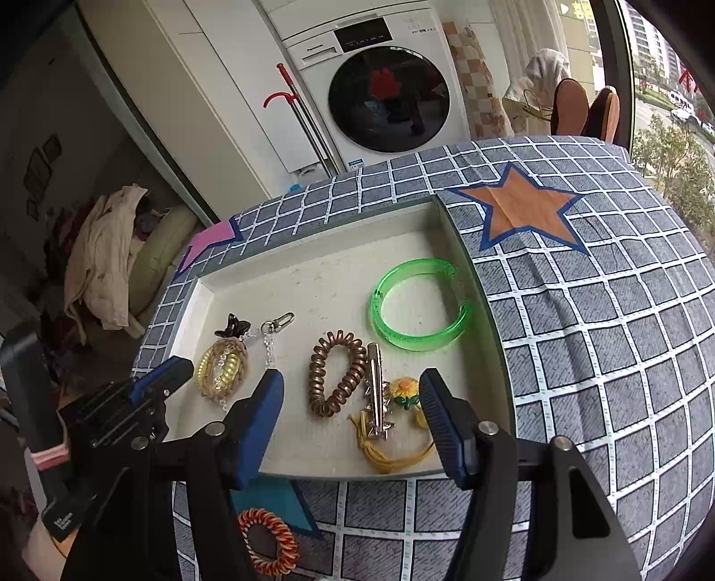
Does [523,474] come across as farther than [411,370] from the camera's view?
No

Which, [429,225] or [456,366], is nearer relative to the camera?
[456,366]

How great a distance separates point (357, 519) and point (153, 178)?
1.36 meters

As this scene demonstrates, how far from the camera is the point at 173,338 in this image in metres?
0.25

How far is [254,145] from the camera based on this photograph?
0.91 meters

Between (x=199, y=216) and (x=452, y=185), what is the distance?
1106 mm

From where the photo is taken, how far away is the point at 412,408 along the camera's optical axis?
157 millimetres

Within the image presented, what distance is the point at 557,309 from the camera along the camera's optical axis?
15.4 cm

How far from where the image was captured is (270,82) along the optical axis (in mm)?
818

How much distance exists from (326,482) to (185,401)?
0.17 metres

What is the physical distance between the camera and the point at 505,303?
175mm

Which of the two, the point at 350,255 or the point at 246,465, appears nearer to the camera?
the point at 246,465

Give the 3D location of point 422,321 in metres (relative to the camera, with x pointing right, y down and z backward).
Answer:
(0.051, 0.012, -0.192)

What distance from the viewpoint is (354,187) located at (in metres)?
0.34

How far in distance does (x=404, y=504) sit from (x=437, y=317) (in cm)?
12.7

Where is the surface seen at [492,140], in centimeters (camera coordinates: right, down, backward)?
(19.9, -23.0, -29.6)

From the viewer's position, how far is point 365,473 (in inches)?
5.70

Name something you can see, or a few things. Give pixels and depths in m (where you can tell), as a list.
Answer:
- green bangle (419, 304)
- yellow cord bracelet (393, 456)
- brown spiral hair tie (337, 373)
- small sunflower charm (404, 388): 0.159 m
- tray (312, 272): 0.266 m
- silver hair clip (376, 386): 0.166 m
